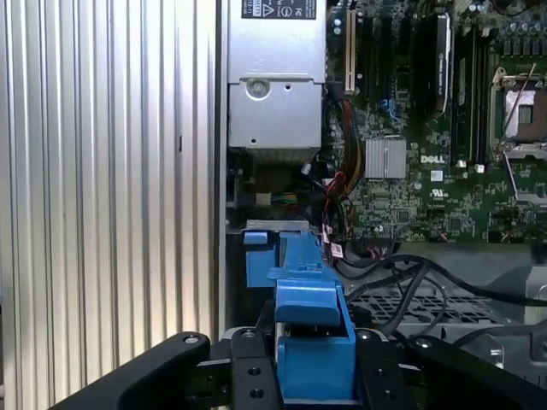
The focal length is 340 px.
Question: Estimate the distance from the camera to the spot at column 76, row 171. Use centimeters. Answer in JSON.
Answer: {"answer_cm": 39.2}

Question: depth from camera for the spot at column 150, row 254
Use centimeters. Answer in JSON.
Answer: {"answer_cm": 39.5}

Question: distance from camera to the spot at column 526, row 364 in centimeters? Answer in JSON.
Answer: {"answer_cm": 29.9}

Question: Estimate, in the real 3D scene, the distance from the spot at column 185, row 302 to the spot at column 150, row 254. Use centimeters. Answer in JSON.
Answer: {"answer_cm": 6.9}

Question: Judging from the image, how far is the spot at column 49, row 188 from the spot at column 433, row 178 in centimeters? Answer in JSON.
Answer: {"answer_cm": 44.0}

